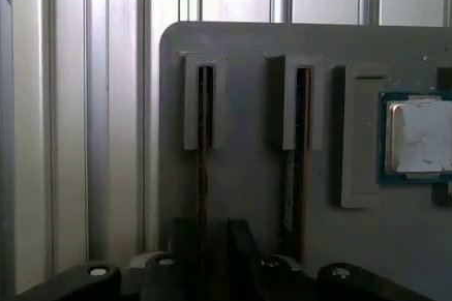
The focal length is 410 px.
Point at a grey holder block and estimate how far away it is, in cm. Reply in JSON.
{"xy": [360, 81], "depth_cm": 16.3}
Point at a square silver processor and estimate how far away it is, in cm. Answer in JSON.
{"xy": [424, 124], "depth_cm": 16.1}
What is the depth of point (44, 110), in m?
0.174
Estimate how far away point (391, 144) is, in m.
0.161
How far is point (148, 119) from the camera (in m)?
0.176
